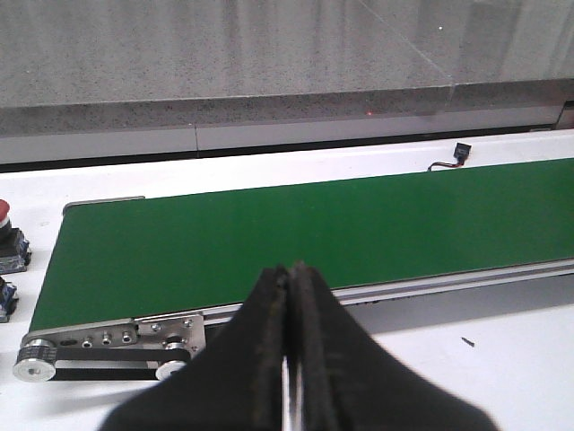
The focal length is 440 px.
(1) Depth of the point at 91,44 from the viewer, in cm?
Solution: approximately 71.8 cm
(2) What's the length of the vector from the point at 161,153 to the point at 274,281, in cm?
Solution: approximately 56.6 cm
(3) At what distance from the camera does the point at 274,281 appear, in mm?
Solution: approximately 106 mm
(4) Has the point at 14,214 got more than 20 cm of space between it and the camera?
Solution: yep
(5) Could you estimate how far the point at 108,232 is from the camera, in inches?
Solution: approximately 16.3 in
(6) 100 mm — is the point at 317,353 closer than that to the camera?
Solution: yep
